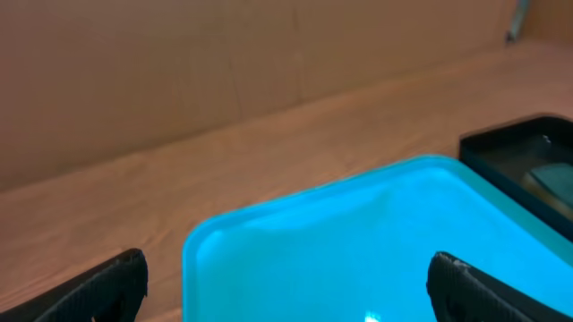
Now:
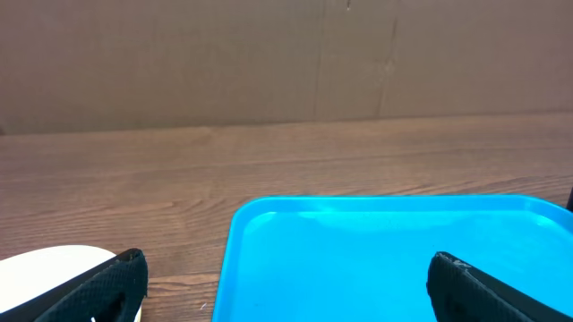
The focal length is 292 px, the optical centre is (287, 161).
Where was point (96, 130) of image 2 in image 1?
[14, 187]
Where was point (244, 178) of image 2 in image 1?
[187, 201]
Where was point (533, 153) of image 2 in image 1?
[434, 109]
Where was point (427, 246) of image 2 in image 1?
[356, 225]
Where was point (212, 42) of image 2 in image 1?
[116, 70]
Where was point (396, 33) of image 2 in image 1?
[297, 22]
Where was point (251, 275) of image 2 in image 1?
[211, 299]
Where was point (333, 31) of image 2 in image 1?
[237, 33]
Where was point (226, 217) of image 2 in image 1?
[178, 248]
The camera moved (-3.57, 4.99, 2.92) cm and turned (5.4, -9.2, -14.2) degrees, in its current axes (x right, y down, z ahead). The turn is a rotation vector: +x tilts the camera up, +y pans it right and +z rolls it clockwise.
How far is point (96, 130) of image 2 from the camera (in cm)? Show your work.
Match in image 1: (14, 187)
Lens distortion: small
Corrected for the turn = (14, 187) rotated by (-5.4, 9.2, 14.2) degrees = (89, 155)
Shift in y = 155 − 130 = 25 px
Pixels from centre = 155 − 161 = -6 px
Depth = (focal length × move down − pixels from centre × move ahead) ÷ shift = (292 × 4.99 − (-6) × 2.92) ÷ 25 = (1457.08 − (-17.52)) ÷ 25 = 1474.6 ÷ 25 = 59.0 cm
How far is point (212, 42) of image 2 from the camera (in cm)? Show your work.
Match in image 1: (116, 70)
Lens distortion: small
Corrected for the turn = (116, 70) rotated by (-5.4, 9.2, 14.2) degrees = (198, 75)
Shift in y = 75 − 42 = 33 px
Pixels from centre = 75 − 161 = -86 px
Depth = (focal length × move down − pixels from centre × move ahead) ÷ shift = (292 × 4.99 − (-86) × 2.92) ÷ 33 = (1457.08 − (-251.12)) ÷ 33 = 1708.2 ÷ 33 = 51.8 cm
